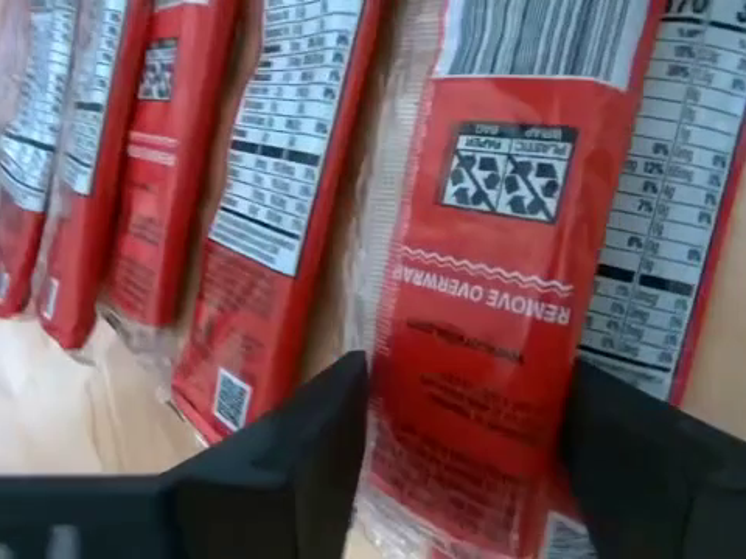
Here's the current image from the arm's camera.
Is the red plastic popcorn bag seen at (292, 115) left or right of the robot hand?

Left.

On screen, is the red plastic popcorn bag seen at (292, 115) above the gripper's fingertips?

Yes.

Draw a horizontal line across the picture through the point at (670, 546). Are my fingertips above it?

Yes.

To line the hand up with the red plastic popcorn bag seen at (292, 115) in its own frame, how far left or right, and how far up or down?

Left: 3.9 centimeters, up: 5.1 centimeters.

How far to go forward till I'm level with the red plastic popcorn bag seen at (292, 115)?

2.9 centimeters.

